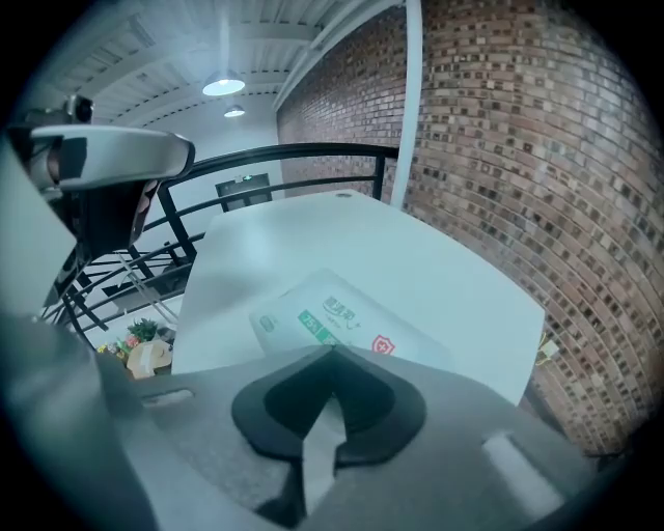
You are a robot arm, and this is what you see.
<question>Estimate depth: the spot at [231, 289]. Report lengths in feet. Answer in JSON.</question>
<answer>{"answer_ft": 0.7}</answer>
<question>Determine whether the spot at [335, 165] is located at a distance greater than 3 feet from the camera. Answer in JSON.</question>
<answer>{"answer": true}</answer>
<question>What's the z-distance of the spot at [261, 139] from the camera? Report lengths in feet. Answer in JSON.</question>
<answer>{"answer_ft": 12.4}</answer>
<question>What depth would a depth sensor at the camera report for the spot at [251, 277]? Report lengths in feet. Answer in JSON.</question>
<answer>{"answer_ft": 0.8}</answer>
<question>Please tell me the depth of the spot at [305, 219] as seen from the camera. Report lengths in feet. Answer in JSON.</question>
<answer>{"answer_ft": 1.4}</answer>
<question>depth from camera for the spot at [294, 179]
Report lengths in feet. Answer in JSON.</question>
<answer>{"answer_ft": 12.4}</answer>
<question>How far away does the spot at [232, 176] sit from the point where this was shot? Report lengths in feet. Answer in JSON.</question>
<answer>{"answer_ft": 13.2}</answer>
